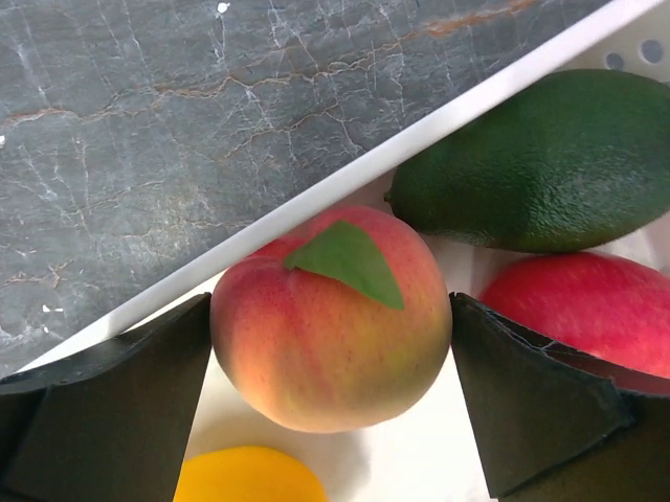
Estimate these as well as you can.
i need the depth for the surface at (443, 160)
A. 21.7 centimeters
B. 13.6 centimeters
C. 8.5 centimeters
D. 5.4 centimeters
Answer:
B
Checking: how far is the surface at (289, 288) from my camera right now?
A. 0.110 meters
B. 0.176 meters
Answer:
A
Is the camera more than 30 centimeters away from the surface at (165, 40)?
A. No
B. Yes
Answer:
A
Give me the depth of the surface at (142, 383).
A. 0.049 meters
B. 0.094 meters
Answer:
B
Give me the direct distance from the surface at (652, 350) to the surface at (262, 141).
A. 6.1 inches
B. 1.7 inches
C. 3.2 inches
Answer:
A
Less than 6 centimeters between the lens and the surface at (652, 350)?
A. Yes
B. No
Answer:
B
